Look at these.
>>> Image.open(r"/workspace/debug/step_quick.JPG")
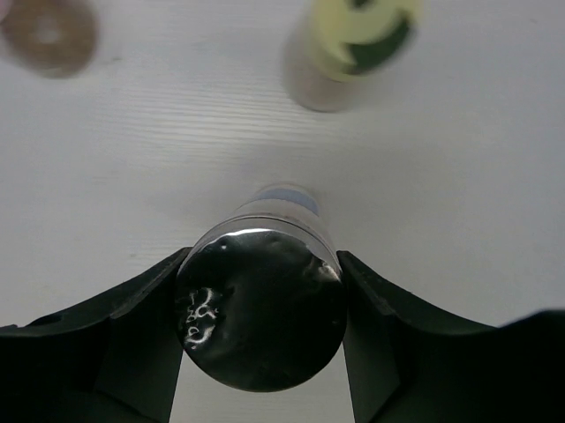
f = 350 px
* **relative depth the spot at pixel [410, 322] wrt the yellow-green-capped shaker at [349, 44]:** -0.078 m
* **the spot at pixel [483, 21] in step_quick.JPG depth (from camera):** 0.247 m
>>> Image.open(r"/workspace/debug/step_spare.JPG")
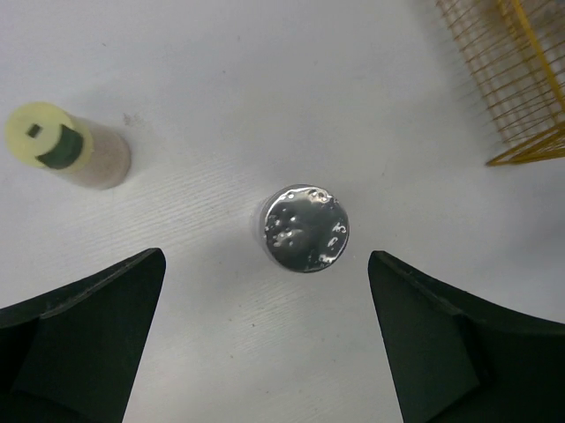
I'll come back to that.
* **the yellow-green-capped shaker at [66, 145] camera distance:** 0.240 m
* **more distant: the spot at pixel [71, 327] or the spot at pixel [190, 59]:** the spot at pixel [190, 59]
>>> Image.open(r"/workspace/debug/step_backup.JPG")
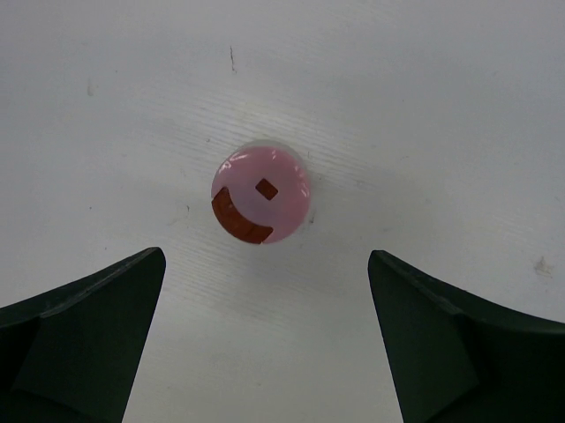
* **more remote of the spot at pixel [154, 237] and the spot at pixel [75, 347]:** the spot at pixel [154, 237]
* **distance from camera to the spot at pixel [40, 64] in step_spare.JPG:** 0.332 m
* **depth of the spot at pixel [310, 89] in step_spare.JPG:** 0.367 m
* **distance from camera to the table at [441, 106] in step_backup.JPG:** 0.262 m
